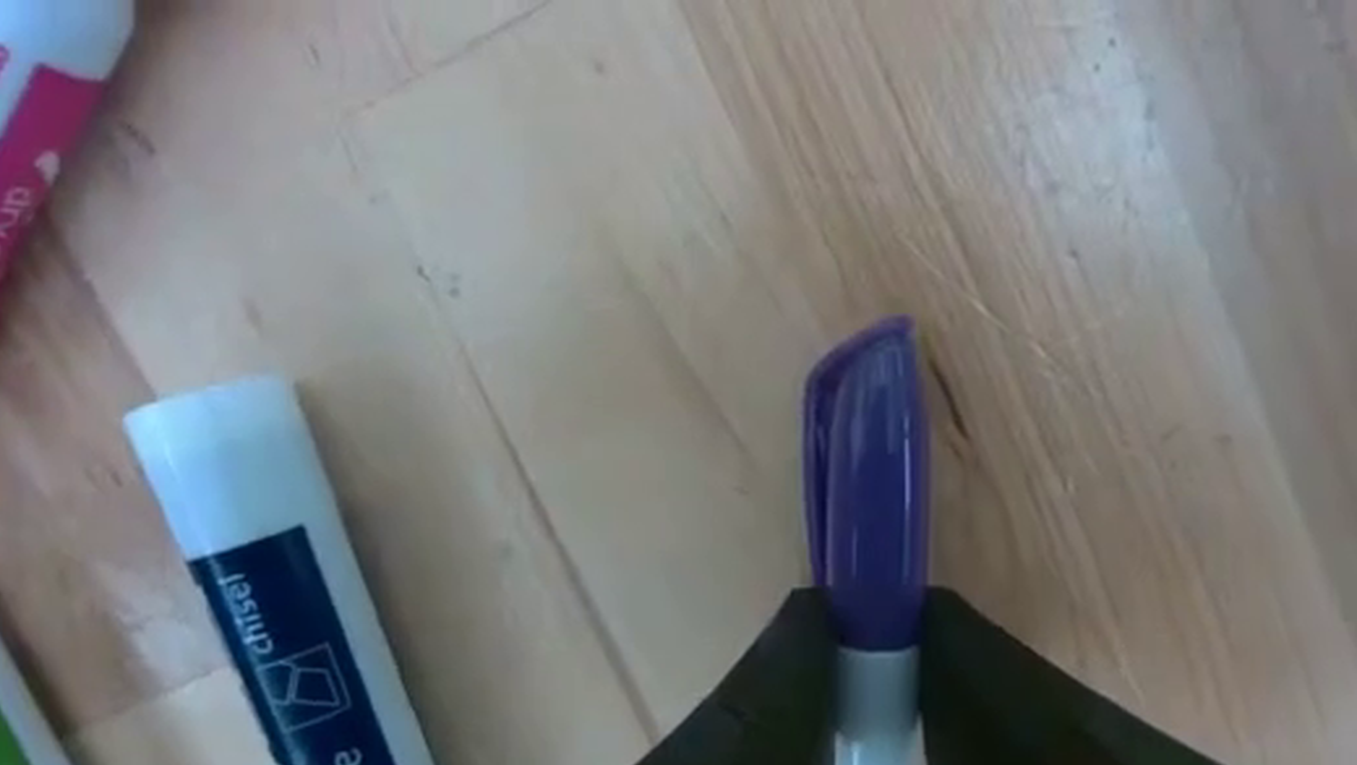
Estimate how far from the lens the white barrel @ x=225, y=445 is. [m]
0.094 m

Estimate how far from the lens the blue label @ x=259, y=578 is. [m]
0.097 m

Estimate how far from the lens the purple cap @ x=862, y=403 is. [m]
0.097 m

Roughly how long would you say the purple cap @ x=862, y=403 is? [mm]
37 mm

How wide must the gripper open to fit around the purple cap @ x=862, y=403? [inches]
0.6 in

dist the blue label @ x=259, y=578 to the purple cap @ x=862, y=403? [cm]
7.2 cm

